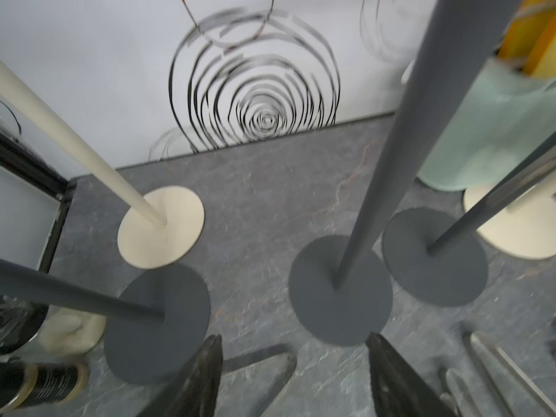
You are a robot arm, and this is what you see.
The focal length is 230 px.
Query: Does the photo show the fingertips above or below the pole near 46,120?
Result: below
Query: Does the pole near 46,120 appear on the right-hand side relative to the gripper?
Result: no
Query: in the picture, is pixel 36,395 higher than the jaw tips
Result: no
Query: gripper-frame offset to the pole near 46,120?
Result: 0.225 meters to the left, 0.061 meters up, 0.162 meters forward
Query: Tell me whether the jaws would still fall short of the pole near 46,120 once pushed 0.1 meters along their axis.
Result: yes
